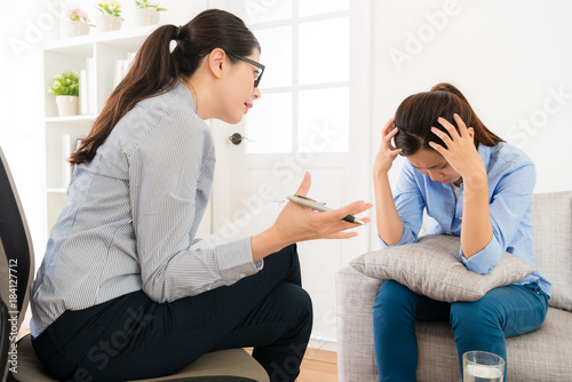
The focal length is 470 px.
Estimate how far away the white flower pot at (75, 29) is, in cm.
258.2
